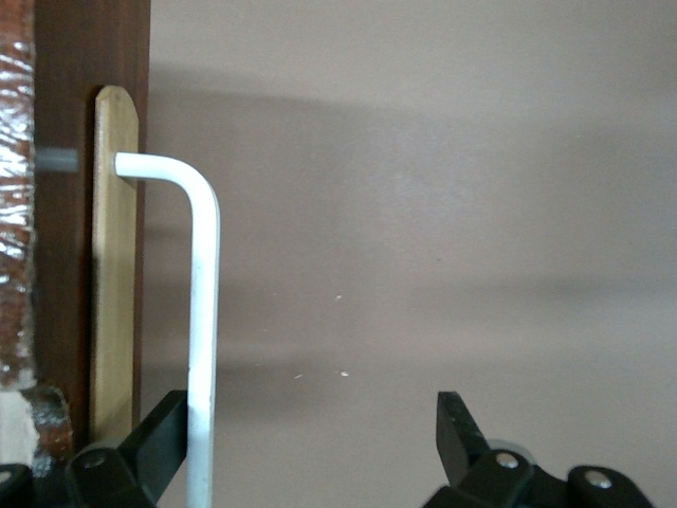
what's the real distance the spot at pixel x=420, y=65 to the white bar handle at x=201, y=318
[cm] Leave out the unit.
24.1
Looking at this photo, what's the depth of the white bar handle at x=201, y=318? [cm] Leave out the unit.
12.9
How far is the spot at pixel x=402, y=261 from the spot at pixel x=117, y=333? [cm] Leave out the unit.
19.7
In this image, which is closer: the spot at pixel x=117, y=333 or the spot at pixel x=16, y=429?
spot at pixel x=16, y=429
